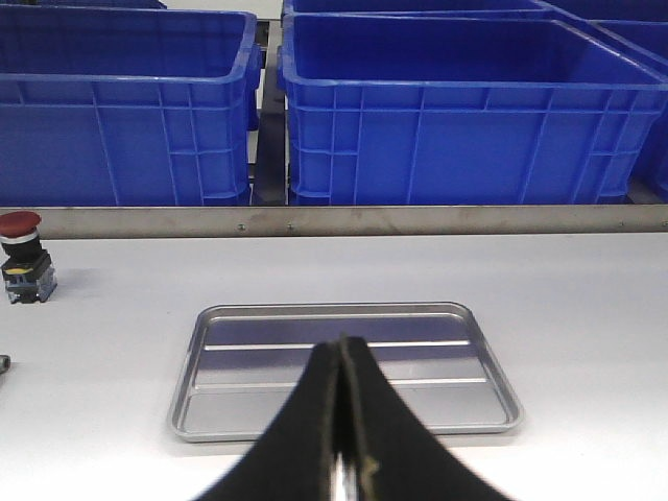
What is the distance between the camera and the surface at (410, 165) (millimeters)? 578 millimeters
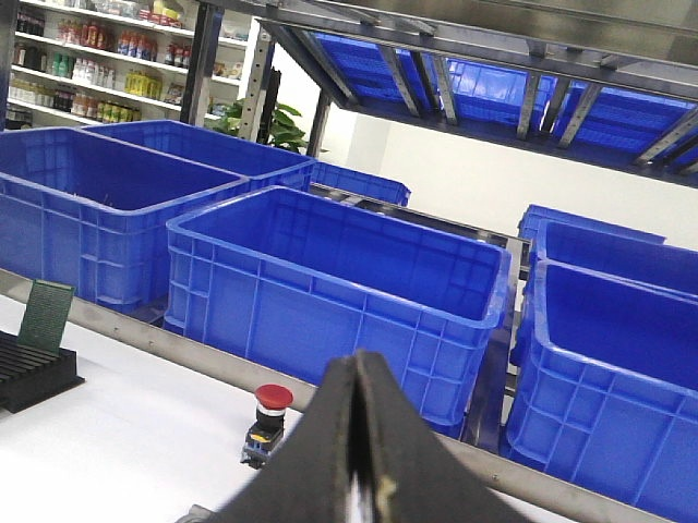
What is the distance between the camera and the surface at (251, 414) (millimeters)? 637 millimeters
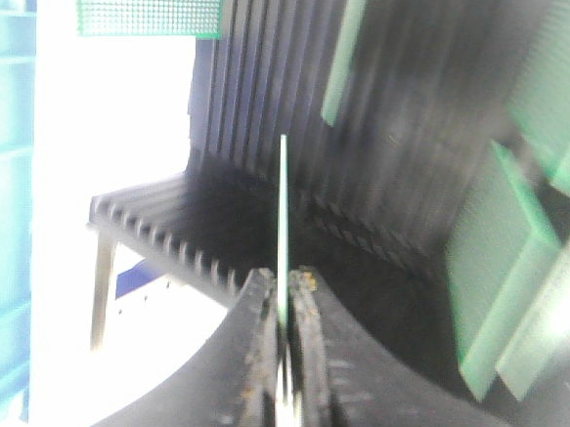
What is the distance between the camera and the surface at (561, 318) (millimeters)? 141 millimeters
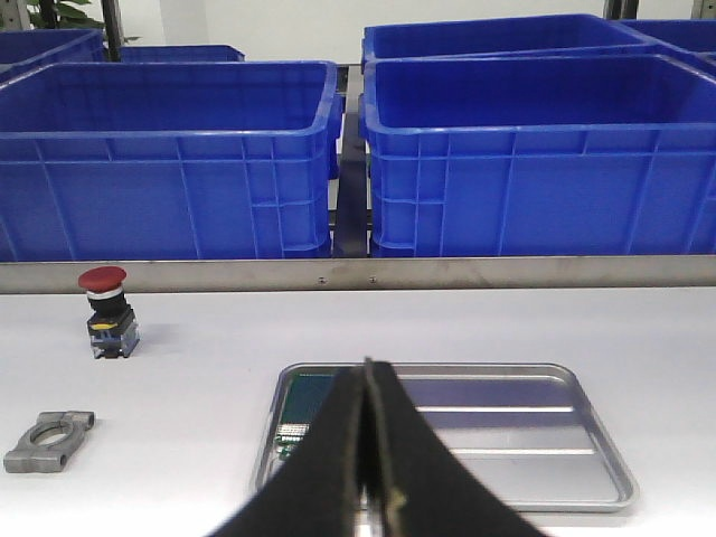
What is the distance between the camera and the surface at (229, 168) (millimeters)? 556 millimeters
